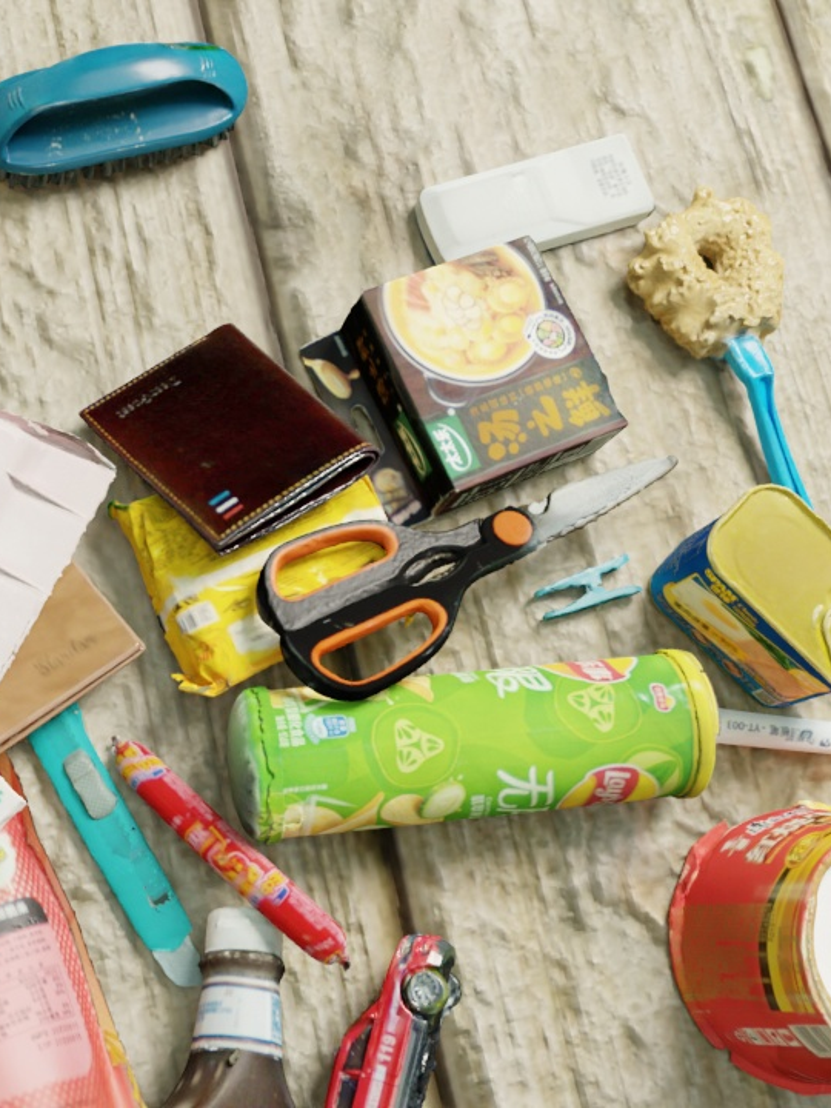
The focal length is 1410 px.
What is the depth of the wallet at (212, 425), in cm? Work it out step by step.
Opposite edges: (82, 410), (376, 457)
True span parallel to the image plane ≈ 14.3 cm
Span in pixels = √((376 - 82)² + (457 - 410)²) = 298 px
Distance = focal length · true span / span in pixels = 1410 · 14.3 / 298 = 67.7 cm
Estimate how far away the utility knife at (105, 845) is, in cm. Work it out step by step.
Opposite edges: (51, 719), (191, 987)
True span parallel to the image plane ≈ 14.1 cm
Span in pixels = √((191 - 51)² + (987 - 719)²) = 302 px
Distance = focal length · true span / span in pixels = 1410 · 14.1 / 302 = 65.8 cm
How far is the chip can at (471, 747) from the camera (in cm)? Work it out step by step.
Opposite edges: (228, 769), (719, 725)
True span parallel to the image plane ≈ 22.9 cm
Span in pixels = √((719 - 228)² + (769 - 725)²) = 493 px
Distance = focal length · true span / span in pixels = 1410 · 22.9 / 493 = 65.5 cm
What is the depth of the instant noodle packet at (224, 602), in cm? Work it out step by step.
Opposite edges: (109, 513), (386, 513)
True span parallel to the image plane ≈ 13.3 cm
Span in pixels = 386 - 109 = 277 px
Distance = focal length · true span / span in pixels = 1410 · 13.3 / 277 = 67.7 cm
